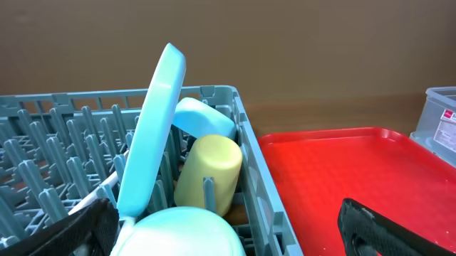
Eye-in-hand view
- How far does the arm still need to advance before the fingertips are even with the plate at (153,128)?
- 9 cm.
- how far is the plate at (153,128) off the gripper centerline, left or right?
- 6 cm to the left.
